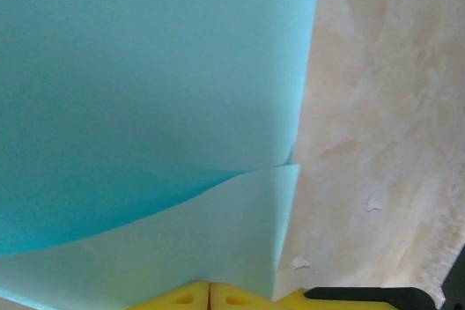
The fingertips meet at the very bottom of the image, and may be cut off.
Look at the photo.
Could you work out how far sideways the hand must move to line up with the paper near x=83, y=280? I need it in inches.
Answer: left 1.1
